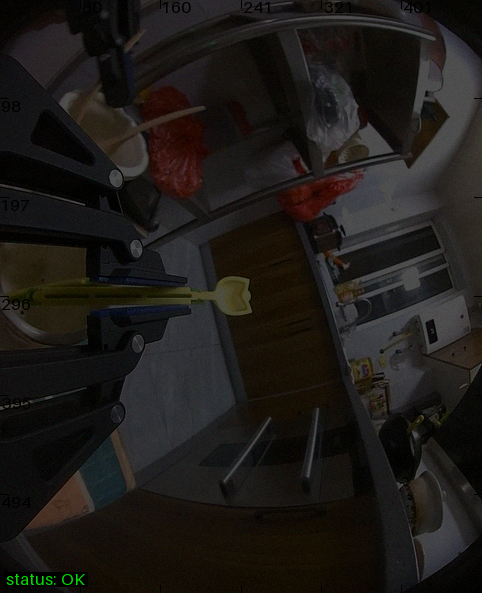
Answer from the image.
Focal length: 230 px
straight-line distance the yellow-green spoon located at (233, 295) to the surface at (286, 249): 141.1 cm
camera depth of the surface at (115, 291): 10.6 cm
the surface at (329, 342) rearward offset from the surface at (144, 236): 53.1 cm
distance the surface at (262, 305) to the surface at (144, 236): 92.1 cm
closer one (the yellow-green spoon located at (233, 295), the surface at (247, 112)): The yellow-green spoon located at (233, 295)
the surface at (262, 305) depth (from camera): 149.5 cm
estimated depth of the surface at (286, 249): 147.9 cm
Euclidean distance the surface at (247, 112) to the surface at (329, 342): 129.9 cm
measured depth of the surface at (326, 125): 41.7 cm
